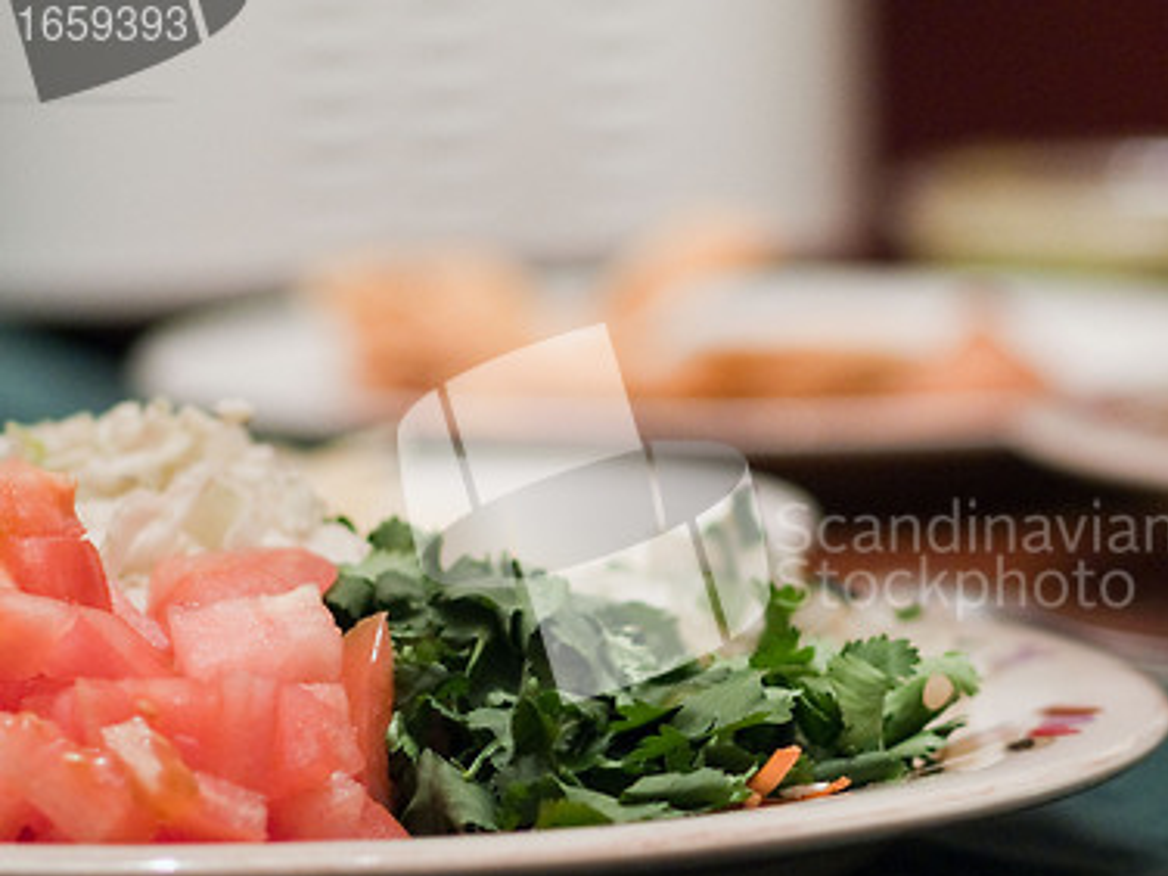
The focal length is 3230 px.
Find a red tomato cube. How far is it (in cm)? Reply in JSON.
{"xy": [259, 638], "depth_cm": 41.8}
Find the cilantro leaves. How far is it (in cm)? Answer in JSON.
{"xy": [635, 731], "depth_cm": 43.2}
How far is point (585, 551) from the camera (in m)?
0.481
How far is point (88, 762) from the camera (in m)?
0.401
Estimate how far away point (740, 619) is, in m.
0.469
